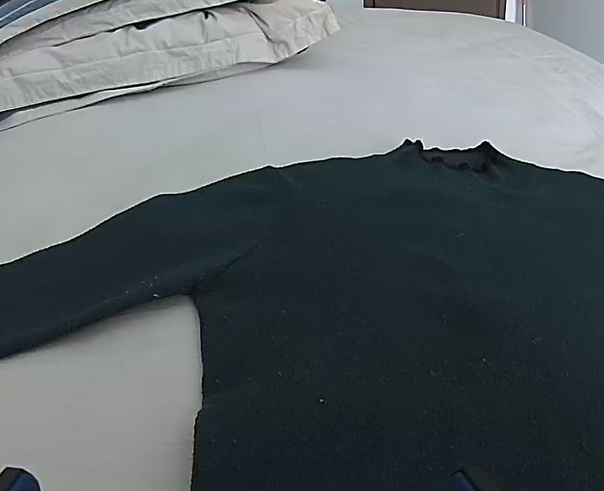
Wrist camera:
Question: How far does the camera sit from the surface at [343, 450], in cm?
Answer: I'd say 21.3 cm.

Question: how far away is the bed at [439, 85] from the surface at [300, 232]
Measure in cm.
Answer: 49.2 cm

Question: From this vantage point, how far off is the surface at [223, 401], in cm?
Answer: That's 23.7 cm.

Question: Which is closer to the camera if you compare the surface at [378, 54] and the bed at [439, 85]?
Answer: Should be the bed at [439, 85].

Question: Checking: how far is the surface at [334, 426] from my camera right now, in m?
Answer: It's roughly 0.224 m from the lens.

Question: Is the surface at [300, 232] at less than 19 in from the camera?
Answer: yes

